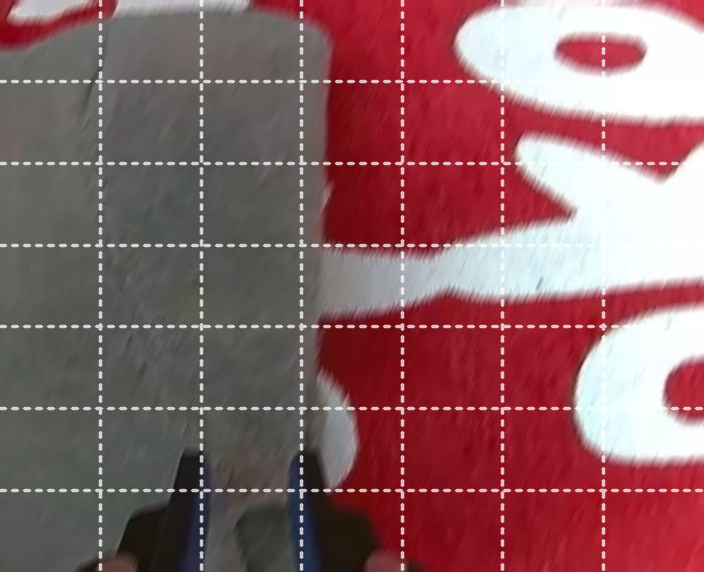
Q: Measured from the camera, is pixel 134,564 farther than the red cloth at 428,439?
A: No.
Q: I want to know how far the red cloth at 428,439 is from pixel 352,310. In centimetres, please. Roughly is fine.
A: 5 cm.
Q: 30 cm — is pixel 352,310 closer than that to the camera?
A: Yes.
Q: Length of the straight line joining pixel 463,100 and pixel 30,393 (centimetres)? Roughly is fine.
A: 21 cm.
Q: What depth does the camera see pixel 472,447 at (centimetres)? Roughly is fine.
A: 18 cm.
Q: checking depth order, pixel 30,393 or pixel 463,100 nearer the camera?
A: Pixel 30,393.
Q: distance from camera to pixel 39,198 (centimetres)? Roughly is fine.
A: 17 cm.
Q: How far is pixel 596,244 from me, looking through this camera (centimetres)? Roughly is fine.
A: 19 cm.
